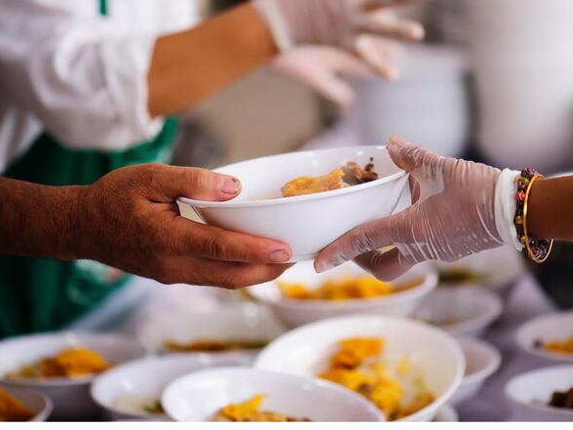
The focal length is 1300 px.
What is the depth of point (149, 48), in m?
1.37
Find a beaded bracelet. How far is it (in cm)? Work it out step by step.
Pixel: (522, 218)
Endpoints: (522, 170), (536, 262)
Size in the image = √((536 - 522)² + (262 - 170)²) = 93 px
Real size ≈ 6.8 cm
Depth = focal length · real size / size in the image = 1300 · 6.8 / 93 = 95.1 cm
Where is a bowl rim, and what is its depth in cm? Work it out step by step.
Pixel: (297, 198)
Endpoints: (178, 200), (407, 173)
Size in the image = √((407 - 178)² + (200 - 173)²) = 231 px
Real size ≈ 17.0 cm
Depth = focal length · real size / size in the image = 1300 · 17.0 / 231 = 95.7 cm
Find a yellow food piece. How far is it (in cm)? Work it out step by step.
Pixel: (313, 184)
Endpoints: (281, 191), (343, 176)
Size in the image = √((343 - 281)² + (191 - 176)²) = 64 px
Real size ≈ 4.9 cm
Depth = focal length · real size / size in the image = 1300 · 4.9 / 64 = 99.5 cm
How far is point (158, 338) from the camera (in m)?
1.43
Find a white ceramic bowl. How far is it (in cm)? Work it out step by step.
Pixel: (303, 209)
Endpoints: (182, 213), (405, 186)
Size in the image = √((405 - 182)² + (213 - 186)²) = 225 px
Real size ≈ 16.7 cm
Depth = focal length · real size / size in the image = 1300 · 16.7 / 225 = 96.5 cm
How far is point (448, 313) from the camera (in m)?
1.42
